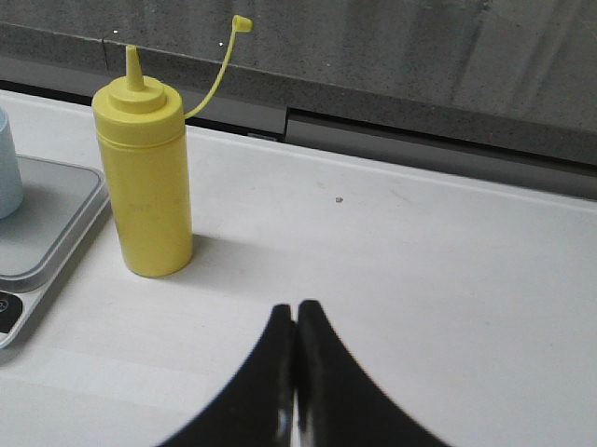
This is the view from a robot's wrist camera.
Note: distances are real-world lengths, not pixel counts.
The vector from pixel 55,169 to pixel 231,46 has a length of 9.2 in.
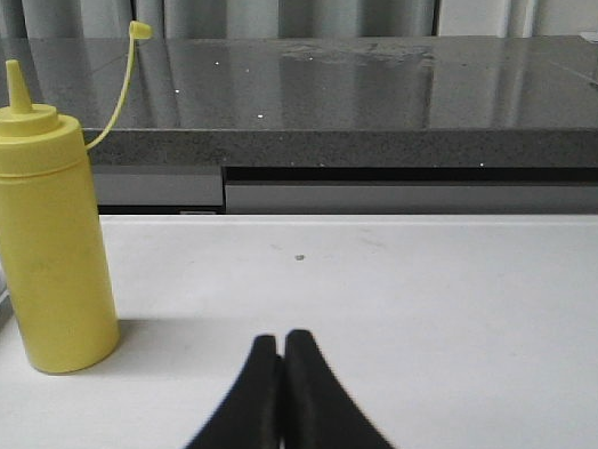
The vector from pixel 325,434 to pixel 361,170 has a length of 21.8 in.
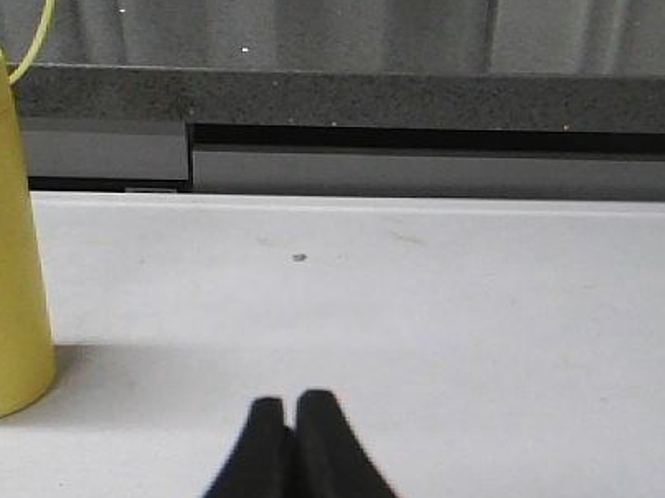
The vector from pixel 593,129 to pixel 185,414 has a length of 13.6 in.
